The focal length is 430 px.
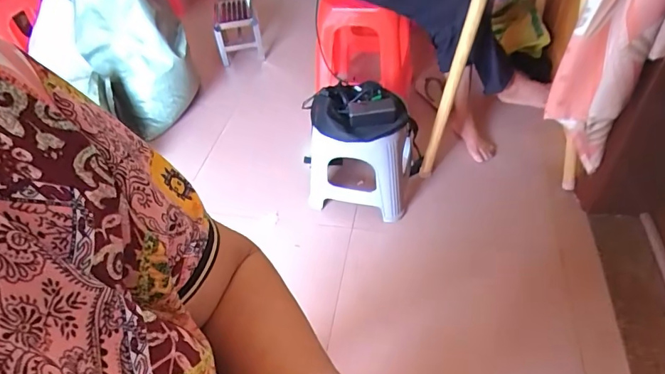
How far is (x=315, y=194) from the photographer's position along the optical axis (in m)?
1.41

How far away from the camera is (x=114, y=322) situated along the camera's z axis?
20.5 cm

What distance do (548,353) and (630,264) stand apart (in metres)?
0.40

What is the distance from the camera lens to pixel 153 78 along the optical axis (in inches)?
60.89

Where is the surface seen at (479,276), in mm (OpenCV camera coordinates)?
(412, 251, 1211)

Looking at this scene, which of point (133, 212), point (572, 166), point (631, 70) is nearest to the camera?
point (133, 212)

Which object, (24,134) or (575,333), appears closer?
(24,134)

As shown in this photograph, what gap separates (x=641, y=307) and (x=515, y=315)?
32.7cm

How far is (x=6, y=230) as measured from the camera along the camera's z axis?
0.565ft

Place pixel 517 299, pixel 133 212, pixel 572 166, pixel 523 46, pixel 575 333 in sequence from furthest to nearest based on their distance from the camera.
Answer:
pixel 523 46, pixel 572 166, pixel 517 299, pixel 575 333, pixel 133 212

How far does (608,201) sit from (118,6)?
166.5 centimetres

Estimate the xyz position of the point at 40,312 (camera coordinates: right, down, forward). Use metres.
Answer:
(-0.126, 0.054, 0.184)

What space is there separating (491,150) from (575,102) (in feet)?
1.47

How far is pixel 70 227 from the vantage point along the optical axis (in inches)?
7.95

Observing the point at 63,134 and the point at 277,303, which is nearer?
the point at 63,134

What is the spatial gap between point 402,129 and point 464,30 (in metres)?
0.30

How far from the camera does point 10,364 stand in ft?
0.53

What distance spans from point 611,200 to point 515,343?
513 millimetres

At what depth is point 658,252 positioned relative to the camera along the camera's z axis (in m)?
1.18

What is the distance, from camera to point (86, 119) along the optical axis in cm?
22.6

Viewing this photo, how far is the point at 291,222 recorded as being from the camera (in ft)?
4.73

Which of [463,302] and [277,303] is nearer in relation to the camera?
[277,303]

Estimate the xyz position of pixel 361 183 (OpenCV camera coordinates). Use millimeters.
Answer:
(101, -14, 1490)
